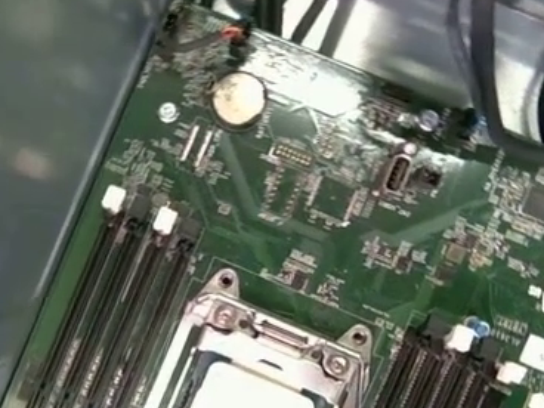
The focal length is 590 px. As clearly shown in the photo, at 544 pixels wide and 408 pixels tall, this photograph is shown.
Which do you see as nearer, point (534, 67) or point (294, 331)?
point (294, 331)

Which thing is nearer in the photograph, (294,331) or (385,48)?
(294,331)

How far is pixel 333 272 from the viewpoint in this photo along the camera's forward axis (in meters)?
0.231

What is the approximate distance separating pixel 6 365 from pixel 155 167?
0.096 m

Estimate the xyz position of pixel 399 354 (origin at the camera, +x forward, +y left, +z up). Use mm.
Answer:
(227, -48, -57)

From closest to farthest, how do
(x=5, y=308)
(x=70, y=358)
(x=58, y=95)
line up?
(x=58, y=95)
(x=5, y=308)
(x=70, y=358)

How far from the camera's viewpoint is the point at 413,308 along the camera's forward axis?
0.763 ft

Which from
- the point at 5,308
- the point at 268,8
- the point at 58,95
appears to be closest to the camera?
the point at 58,95

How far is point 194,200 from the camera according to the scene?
0.750ft

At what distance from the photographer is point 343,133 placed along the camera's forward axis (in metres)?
0.236

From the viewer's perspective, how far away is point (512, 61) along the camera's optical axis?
259mm

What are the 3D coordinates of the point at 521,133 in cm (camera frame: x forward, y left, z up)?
(25.5, -9.9, 2.8)

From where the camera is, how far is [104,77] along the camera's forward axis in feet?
0.649

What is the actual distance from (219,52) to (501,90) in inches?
4.57

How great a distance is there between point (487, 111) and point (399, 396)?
108mm

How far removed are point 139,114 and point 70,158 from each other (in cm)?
4.3

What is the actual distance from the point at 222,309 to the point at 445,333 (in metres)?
0.081

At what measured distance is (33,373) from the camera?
21.6 centimetres

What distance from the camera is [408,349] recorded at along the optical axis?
0.225m

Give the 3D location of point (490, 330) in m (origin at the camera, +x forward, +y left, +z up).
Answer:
(0.234, -0.083, -0.049)

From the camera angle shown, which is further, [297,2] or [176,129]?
[297,2]

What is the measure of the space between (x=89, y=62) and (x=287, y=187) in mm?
90

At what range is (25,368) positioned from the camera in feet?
0.708
